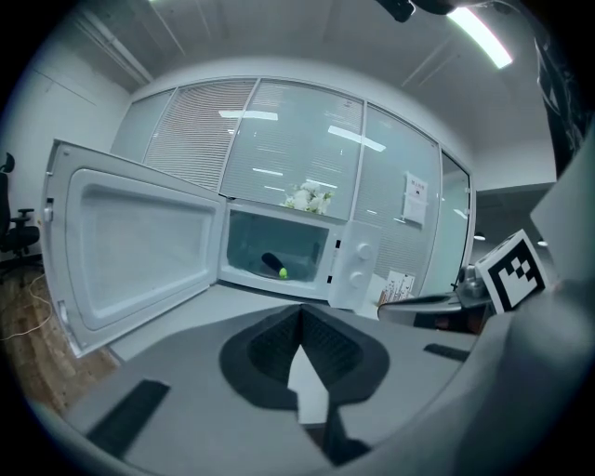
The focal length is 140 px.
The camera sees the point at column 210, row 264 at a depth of 0.325 meters.
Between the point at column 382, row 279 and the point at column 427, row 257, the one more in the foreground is the point at column 382, row 279.
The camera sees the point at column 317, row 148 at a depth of 1.022 meters.
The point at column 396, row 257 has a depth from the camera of 1.158 meters.
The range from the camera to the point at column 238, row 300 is 0.320 meters.
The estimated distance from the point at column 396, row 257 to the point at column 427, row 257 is 0.476 meters.
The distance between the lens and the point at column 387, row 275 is 1.165 meters.
